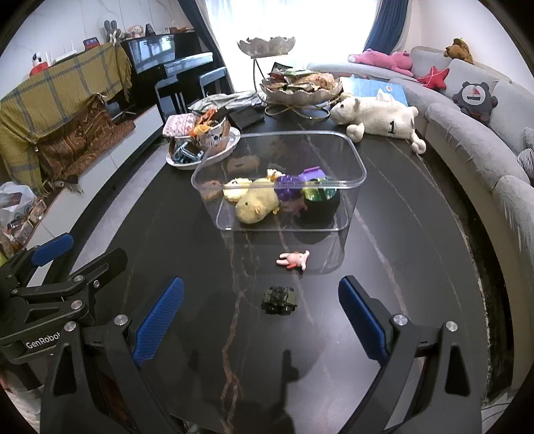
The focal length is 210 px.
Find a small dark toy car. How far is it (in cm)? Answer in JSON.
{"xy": [280, 300], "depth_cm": 21.6}
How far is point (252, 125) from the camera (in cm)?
61.0
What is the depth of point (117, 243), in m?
0.34
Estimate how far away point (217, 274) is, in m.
0.28
